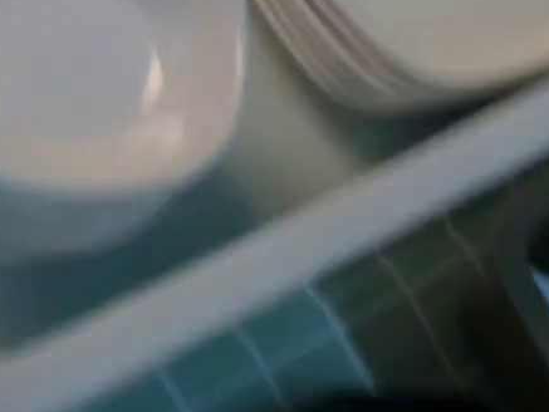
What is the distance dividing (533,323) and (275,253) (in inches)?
5.25

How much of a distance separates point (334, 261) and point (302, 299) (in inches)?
6.20

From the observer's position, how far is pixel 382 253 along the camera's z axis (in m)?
0.503

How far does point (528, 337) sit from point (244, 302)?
0.144 m

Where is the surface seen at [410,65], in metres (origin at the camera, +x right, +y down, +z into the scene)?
(0.053, -0.054, 0.455)

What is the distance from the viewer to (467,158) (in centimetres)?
35.3

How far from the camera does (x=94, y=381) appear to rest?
299 millimetres

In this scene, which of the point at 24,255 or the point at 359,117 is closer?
the point at 24,255

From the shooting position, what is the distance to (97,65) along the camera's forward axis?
0.395m

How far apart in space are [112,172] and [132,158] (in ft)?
0.037

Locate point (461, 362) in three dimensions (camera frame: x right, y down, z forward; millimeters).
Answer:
(82, 68, 498)

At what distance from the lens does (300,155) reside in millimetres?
499

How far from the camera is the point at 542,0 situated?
492 millimetres

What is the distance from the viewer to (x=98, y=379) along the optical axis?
0.299 metres

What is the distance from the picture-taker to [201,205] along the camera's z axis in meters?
0.476

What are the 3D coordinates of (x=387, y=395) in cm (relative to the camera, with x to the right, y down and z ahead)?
(4.6, 7.7, 46.2)

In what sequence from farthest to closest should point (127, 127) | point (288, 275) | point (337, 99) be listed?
point (337, 99), point (127, 127), point (288, 275)

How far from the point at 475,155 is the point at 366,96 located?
0.135 m

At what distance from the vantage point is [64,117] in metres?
0.385

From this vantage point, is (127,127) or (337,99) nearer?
(127,127)

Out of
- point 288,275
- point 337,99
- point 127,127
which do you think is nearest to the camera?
point 288,275
